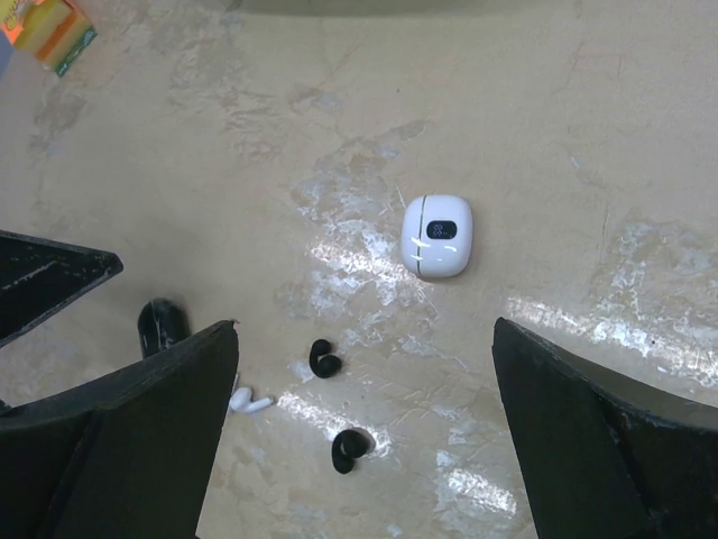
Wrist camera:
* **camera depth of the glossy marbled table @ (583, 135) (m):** 0.277
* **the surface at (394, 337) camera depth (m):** 0.294
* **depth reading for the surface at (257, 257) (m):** 0.348
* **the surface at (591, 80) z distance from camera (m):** 0.282
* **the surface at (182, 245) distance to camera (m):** 0.380
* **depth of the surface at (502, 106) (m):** 0.301
